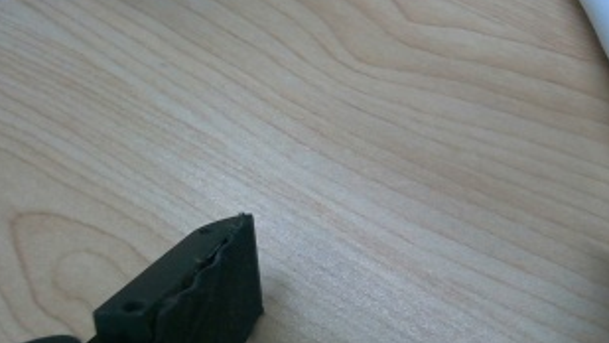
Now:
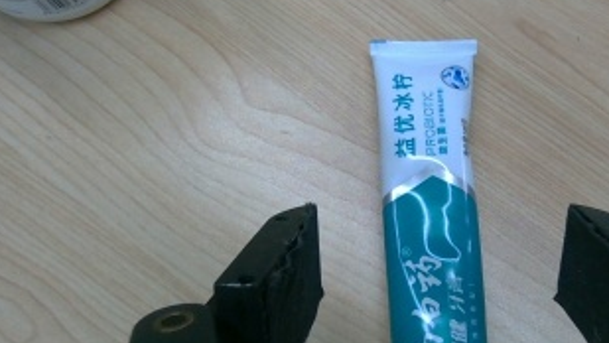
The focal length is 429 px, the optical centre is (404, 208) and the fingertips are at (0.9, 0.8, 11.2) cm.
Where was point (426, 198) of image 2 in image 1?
out of view
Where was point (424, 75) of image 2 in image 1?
out of view
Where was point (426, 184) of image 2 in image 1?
out of view
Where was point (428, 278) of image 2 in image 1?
out of view
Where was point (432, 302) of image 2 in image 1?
out of view
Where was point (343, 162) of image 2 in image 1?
[545, 72]
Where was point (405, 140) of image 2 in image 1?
out of view
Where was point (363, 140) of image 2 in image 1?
[565, 49]
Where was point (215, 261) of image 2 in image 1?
[393, 191]
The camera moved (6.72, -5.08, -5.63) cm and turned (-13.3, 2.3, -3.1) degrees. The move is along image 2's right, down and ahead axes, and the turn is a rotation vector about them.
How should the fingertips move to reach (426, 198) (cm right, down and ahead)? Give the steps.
In image 1: out of view, so can't triangulate
Depth by eye ≈ 15.5 cm
Right of the camera = (x - centre x) * depth / focal length = (426 - 404) * 15.5 / 429 = 0.8 cm
Down from the camera = (y - centre y) * depth / focal length = (198 - 208) * 15.5 / 429 = -0.4 cm
From the fingertips = (right, down, depth) - fingertips = (0.8, -0.4, 15.5) - (0.9, 0.8, 11.2) = (-0.1, -1.2, 4.3) cm
Would closing now pinch that exact spot? no
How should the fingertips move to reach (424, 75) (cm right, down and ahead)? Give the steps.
In image 1: out of view, so can't triangulate
Depth by eye ≈ 17.3 cm
Right of the camera = (x - centre x) * depth / focal length = (424 - 404) * 17.3 / 429 = 0.8 cm
Down from the camera = (y - centre y) * depth / focal length = (75 - 208) * 17.3 / 429 = -5.4 cm
From the fingertips = (right, down, depth) - fingertips = (0.8, -5.4, 17.3) - (0.9, 0.8, 11.2) = (-0.1, -6.2, 6.1) cm
Would closing now pinch that exact spot? no
